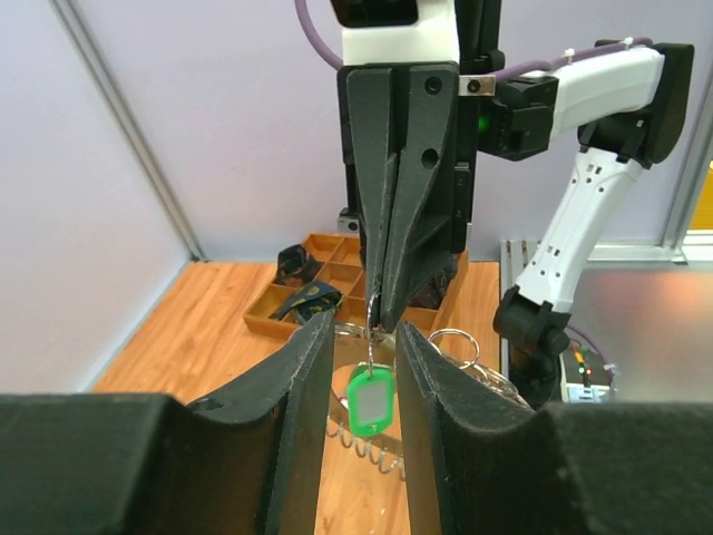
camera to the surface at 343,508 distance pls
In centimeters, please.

54.5 cm.

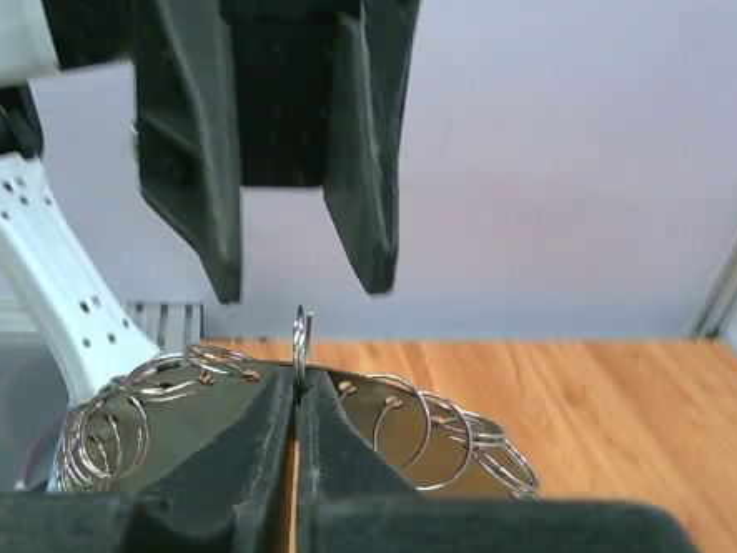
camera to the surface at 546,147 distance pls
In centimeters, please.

77.6 cm.

